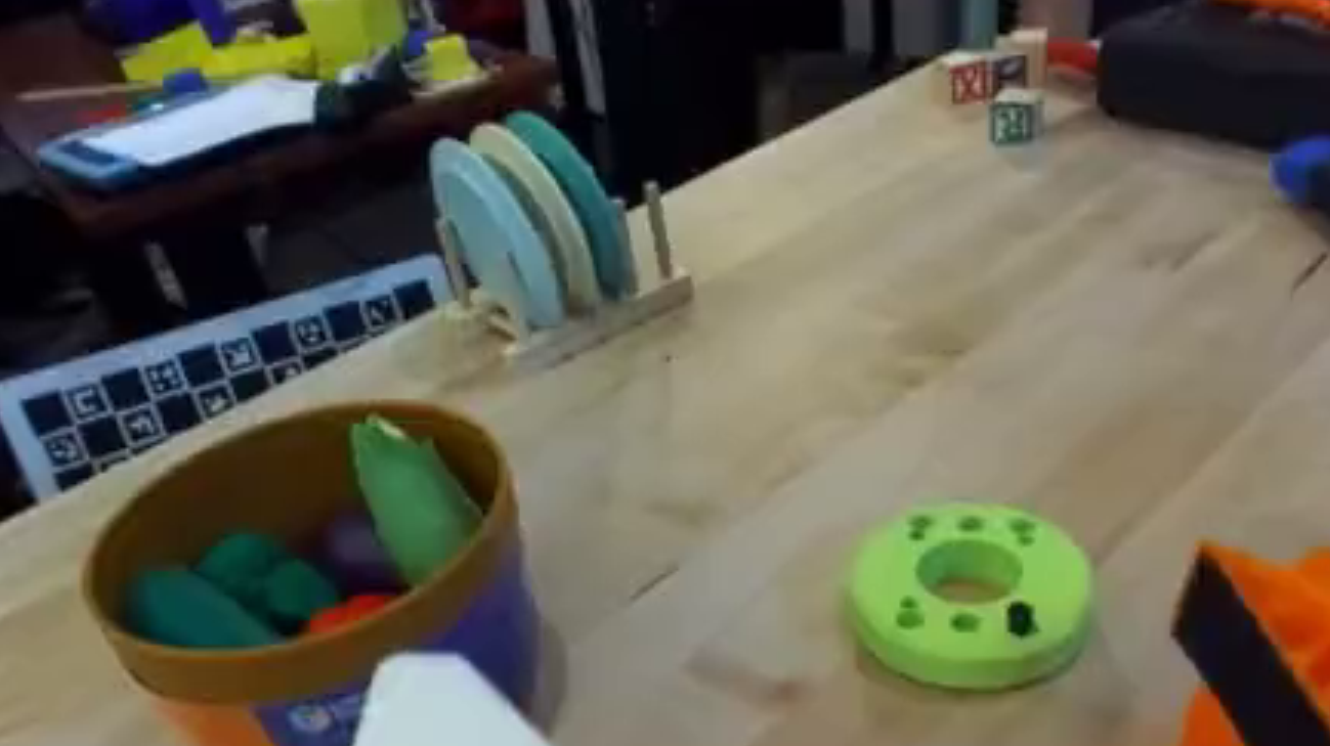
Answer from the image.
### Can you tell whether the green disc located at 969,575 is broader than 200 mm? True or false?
false

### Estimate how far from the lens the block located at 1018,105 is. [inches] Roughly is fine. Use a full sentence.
From the lens, the block located at 1018,105 is about 31 in away.

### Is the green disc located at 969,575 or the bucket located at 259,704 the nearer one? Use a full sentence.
Of the bucket located at 259,704 and the green disc located at 969,575, the one nearer the lens is the bucket.

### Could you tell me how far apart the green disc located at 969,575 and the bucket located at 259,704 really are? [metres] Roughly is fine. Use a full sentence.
The distance of the green disc located at 969,575 from the bucket located at 259,704 is about 0.26 m.

